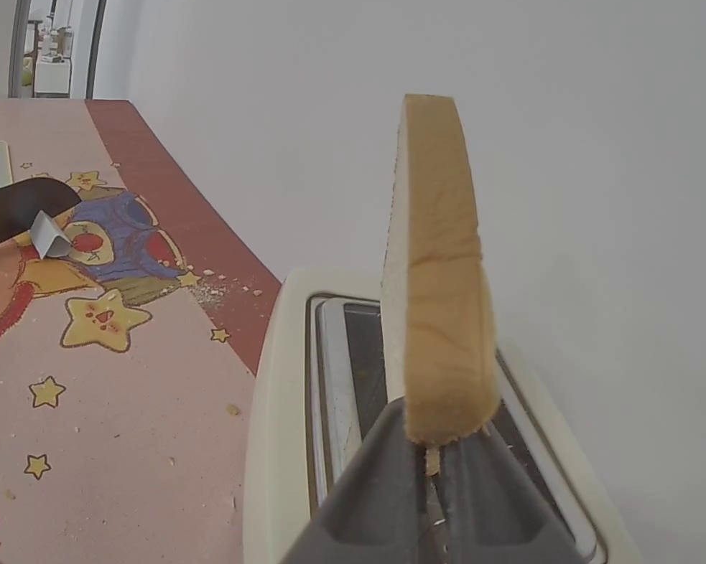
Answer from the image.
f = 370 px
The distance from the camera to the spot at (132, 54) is 81.9cm.
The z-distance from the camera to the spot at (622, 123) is 16.2cm.
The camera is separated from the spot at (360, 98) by 29.9cm.
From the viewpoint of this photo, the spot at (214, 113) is 50.1cm away.
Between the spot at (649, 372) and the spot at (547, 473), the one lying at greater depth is the spot at (649, 372).
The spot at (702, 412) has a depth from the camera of 16.5cm.
